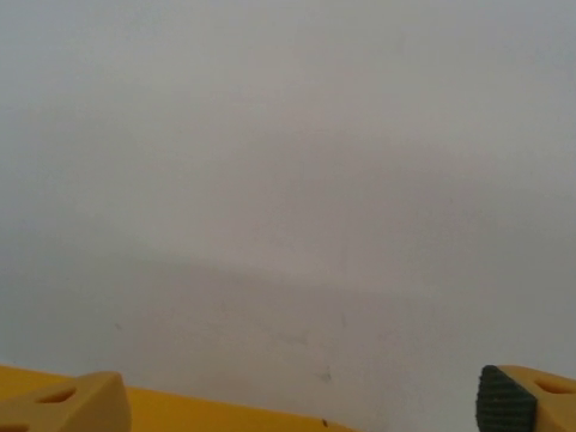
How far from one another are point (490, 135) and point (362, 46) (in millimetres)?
104

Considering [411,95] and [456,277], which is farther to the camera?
[411,95]

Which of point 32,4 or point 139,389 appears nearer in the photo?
point 139,389

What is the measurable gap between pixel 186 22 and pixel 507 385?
0.349 metres

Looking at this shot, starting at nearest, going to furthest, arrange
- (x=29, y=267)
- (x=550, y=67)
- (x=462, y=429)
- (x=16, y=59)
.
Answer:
(x=462, y=429), (x=550, y=67), (x=29, y=267), (x=16, y=59)

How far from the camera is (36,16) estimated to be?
0.416 m

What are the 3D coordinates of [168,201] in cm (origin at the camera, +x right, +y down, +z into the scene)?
(-7.5, -0.9, 29.6)

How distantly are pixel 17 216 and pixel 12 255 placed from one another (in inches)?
1.15

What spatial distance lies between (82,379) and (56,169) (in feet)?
0.926

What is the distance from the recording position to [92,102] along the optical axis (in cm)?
35.1

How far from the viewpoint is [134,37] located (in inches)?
14.47

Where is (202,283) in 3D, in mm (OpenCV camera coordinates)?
(-48, 38, 266)

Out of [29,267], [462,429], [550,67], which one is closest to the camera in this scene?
[462,429]

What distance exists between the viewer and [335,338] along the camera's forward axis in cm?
23.3

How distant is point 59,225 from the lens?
31.2cm

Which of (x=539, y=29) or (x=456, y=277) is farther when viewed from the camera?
(x=539, y=29)

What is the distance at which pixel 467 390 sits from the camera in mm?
207

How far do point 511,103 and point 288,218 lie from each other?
14.2 cm

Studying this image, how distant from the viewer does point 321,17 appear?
322 millimetres

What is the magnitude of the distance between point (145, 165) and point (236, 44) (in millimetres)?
108

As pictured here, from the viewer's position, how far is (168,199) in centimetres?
29.6

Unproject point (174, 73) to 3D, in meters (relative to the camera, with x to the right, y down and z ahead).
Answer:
(-0.082, -0.103, 0.340)

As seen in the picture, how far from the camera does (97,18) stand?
1.282 ft
